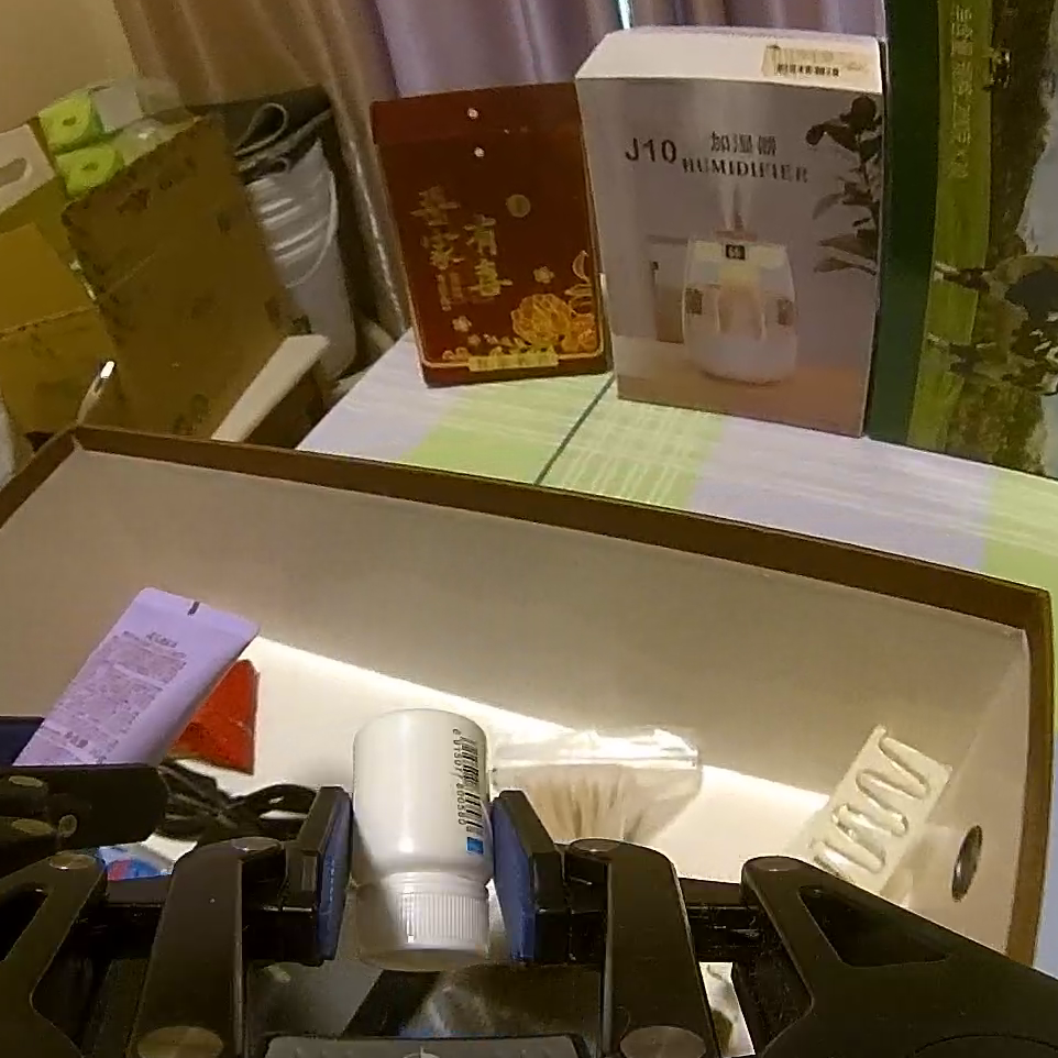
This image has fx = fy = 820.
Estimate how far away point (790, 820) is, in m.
0.250
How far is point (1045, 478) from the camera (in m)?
0.318
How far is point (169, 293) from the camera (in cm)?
99.8
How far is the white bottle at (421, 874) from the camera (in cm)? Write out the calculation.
Physical size ~ 4.4 cm
Opposite edges: (420, 708), (423, 970)
Apparent size = sqrt((423 - 420)**2 + (970 - 708)**2) = 262 px
Distance = focal length * physical size / apparent size = 820 * 4.4 / 262 = 13.8 cm
